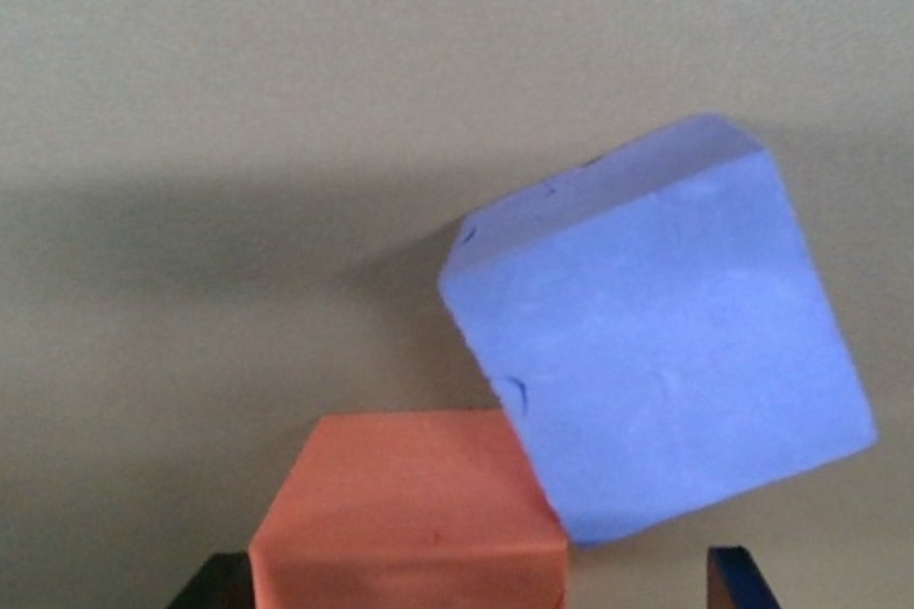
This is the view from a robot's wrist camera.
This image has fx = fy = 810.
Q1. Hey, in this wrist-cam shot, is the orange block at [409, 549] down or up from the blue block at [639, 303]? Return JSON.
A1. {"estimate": "down"}

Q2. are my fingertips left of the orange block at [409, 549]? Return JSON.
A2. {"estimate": false}

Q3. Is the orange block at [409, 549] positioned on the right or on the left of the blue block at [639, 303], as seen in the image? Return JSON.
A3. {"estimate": "left"}

